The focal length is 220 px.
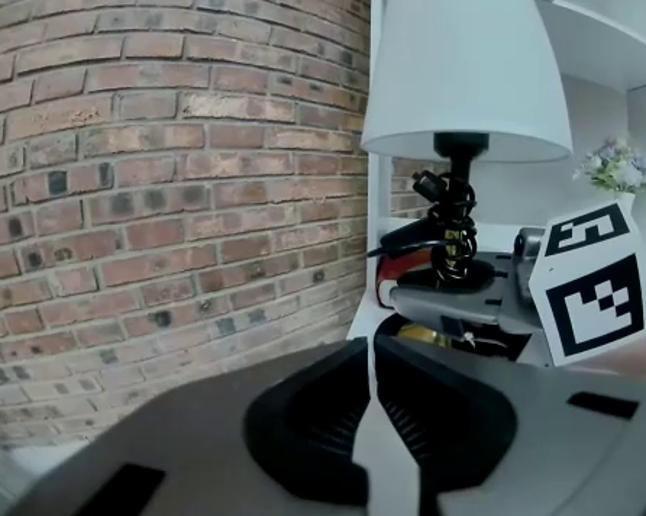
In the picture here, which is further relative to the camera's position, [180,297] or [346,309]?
[346,309]

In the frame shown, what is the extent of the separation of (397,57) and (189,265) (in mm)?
482

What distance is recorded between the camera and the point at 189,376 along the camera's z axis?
492mm

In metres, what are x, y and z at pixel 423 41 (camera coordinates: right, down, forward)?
(0.051, -0.121, 0.078)

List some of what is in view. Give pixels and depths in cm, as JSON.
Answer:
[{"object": "lamp", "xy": [458, 41], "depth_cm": 6.6}]

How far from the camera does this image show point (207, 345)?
0.500m

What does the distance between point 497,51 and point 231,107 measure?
0.454 m

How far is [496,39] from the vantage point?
0.056 metres

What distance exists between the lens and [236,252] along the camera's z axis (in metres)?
0.474

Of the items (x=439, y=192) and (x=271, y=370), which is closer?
(x=271, y=370)

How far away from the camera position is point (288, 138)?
446 mm

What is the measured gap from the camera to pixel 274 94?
0.394m

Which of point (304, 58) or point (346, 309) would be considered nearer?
point (304, 58)

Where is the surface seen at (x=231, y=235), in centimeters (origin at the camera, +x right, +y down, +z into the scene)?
(-19.5, -4.4, 45.7)

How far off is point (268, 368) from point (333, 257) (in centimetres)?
53.4

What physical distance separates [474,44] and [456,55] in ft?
0.043

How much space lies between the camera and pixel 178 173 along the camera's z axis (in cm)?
36.6

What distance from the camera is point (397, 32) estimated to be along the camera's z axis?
9.0 cm
